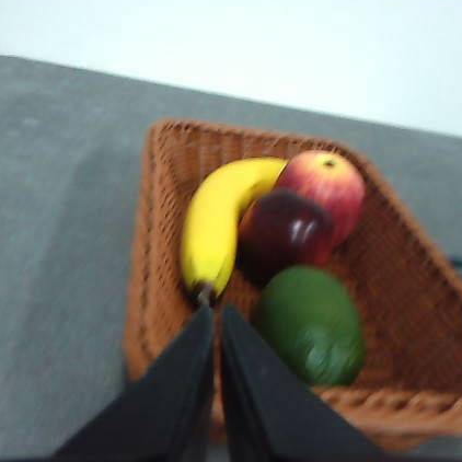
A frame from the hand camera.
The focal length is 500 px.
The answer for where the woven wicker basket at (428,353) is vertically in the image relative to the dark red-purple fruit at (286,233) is down.
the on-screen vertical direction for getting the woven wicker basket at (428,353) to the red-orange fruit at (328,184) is up
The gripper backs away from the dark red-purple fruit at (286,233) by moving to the left.
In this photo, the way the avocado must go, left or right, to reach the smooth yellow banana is left.
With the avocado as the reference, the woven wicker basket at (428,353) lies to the right in the picture.
